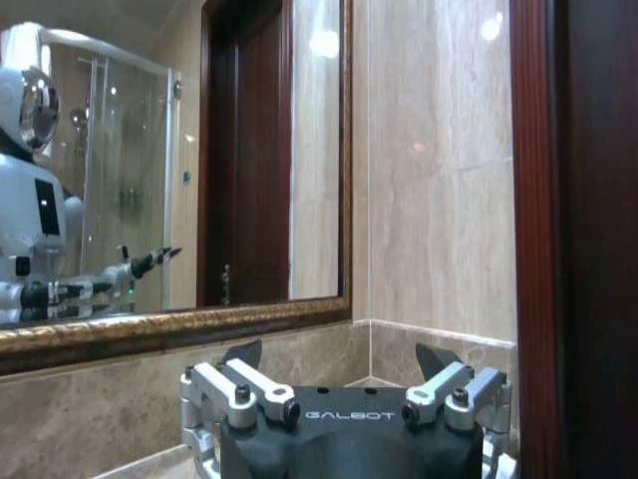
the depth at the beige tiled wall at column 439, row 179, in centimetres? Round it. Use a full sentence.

From the viewpoint of this photo, the beige tiled wall at column 439, row 179 is 78 centimetres away.

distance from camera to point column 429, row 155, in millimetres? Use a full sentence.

The z-distance from the camera to point column 429, row 155 is 805 millimetres.

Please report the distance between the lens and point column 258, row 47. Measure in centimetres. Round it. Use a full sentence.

Looking through the camera, point column 258, row 47 is about 154 centimetres away.

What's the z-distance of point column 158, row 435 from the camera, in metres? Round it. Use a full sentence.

The estimated depth of point column 158, row 435 from the camera is 0.51 metres.

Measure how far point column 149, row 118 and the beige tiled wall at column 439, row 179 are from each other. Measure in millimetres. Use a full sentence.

The real-world distance between point column 149, row 118 and the beige tiled wall at column 439, row 179 is approximately 1939 millimetres.

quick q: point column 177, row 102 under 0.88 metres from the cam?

No.

